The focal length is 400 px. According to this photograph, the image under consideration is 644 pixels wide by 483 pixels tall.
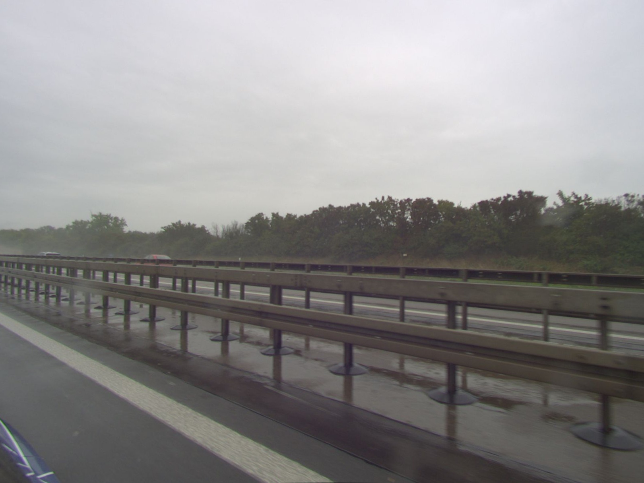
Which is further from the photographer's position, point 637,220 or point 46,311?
point 637,220

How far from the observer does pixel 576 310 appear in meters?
3.11

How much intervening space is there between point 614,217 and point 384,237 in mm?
16170

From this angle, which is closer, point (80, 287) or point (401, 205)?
point (80, 287)

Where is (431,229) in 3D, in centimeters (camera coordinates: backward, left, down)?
(-3295, -905, -97)

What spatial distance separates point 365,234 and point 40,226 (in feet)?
113

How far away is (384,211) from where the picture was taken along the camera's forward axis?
35.2 metres

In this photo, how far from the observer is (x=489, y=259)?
28118mm

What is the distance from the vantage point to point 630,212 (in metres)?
23.9

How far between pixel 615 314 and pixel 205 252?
5237cm

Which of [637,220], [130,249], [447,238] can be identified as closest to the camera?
[637,220]

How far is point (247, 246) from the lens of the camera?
150 ft

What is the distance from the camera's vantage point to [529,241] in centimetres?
2667

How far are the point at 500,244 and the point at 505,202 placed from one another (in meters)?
3.15

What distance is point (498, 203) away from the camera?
31.0 metres

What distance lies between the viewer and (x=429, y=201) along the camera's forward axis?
110ft

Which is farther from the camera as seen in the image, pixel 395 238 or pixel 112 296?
pixel 395 238

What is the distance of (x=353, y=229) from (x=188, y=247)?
95.3 feet

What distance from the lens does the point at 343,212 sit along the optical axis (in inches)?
1481

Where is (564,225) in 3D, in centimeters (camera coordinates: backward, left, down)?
(-2717, -1669, -106)

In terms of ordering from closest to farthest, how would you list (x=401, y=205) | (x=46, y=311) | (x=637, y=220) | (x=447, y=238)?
(x=46, y=311)
(x=637, y=220)
(x=447, y=238)
(x=401, y=205)

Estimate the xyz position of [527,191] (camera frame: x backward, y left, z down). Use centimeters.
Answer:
(-2900, -1502, -353)

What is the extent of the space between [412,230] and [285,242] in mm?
14586
